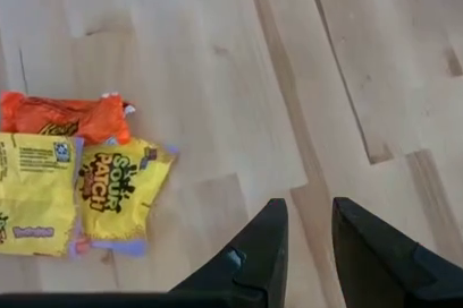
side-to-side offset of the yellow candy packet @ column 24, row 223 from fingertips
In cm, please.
Left: 16.5 centimetres
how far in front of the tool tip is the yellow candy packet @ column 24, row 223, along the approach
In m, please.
0.095 metres
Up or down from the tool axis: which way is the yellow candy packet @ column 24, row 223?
Down
